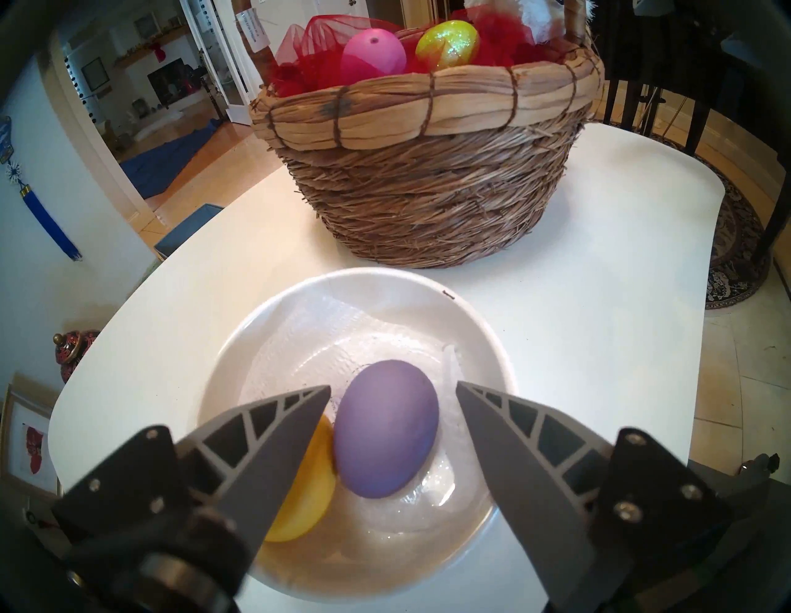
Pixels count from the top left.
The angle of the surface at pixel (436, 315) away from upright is 23 degrees.
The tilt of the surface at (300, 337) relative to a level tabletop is 72 degrees.
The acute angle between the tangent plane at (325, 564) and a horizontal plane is 65 degrees.
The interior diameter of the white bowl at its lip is 12.9 cm.
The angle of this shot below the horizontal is 52 degrees.
